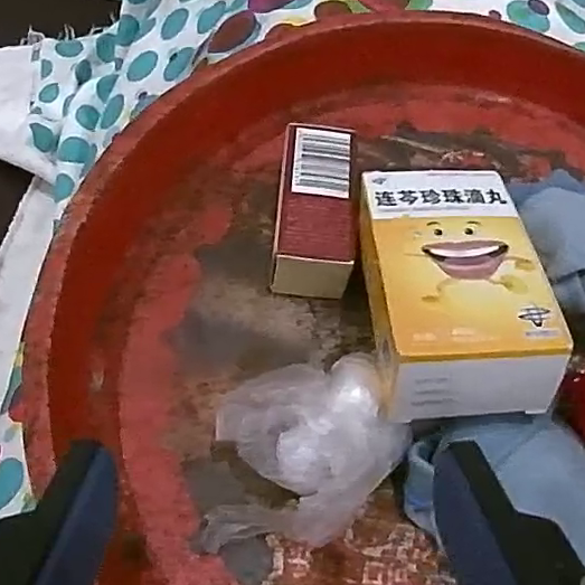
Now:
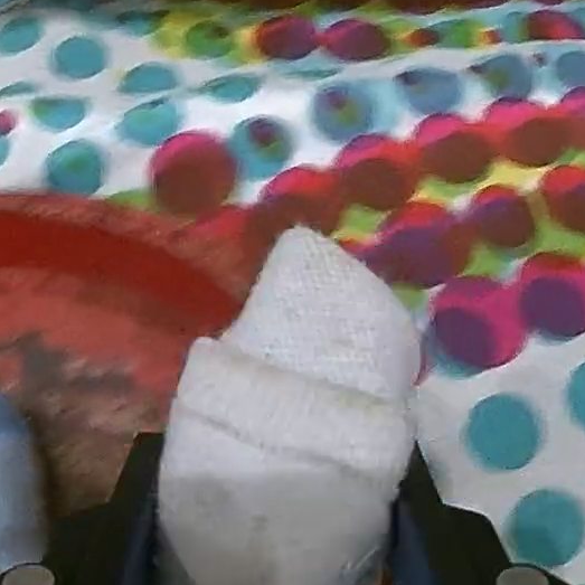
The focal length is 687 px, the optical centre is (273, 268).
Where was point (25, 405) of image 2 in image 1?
hidden
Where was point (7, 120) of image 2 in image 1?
[541, 6]
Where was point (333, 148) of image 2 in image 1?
out of view
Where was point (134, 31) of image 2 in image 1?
out of view
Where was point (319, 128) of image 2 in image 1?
out of view
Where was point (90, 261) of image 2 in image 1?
out of view
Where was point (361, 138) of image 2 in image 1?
out of view
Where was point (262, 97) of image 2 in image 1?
out of view
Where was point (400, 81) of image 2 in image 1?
out of view
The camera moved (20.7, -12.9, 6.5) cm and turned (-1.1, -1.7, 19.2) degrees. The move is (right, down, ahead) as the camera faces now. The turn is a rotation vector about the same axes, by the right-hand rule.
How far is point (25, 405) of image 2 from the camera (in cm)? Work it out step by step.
Match in image 1: hidden, so can't triangulate
Depth by eye ≈ 22.6 cm
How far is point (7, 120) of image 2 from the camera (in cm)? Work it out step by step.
Match in image 1: (541, 6)
Lens distortion: too large to triangulate
Depth by eye ≈ 26.0 cm
